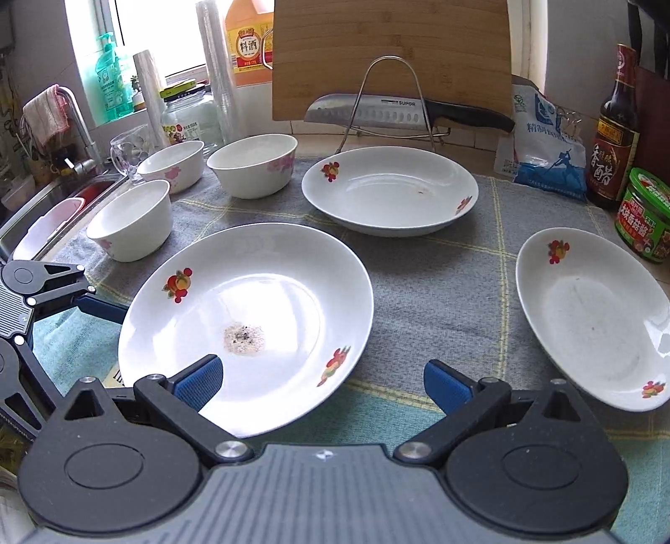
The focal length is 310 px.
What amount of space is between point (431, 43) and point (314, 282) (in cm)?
37.3

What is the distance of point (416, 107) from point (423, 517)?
43.5 cm

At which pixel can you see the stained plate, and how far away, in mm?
[247, 293], 241 mm

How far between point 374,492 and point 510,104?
1.537ft

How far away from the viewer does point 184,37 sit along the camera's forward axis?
559 mm

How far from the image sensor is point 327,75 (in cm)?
37.7

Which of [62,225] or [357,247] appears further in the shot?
[62,225]

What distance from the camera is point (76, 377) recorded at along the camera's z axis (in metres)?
0.200

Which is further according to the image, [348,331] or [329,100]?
[329,100]

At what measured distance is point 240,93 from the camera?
1.632 feet

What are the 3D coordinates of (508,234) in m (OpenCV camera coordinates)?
(0.185, -0.052, 0.270)

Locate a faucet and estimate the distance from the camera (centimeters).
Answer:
[80,126], 51.1 centimeters

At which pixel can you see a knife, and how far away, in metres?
(402, 111), 0.366 metres

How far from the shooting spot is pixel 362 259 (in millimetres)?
264

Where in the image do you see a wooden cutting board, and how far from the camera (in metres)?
[390, 50], 0.335 metres

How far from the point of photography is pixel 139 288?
0.272m

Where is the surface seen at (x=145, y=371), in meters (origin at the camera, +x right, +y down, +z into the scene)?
(-0.121, 0.058, 0.182)

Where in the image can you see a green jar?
[643,218]

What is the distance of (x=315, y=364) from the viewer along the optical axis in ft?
0.624

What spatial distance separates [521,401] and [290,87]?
48.1cm

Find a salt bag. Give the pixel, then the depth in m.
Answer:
(549, 147), 0.301 m

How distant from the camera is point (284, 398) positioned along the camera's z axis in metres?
0.173
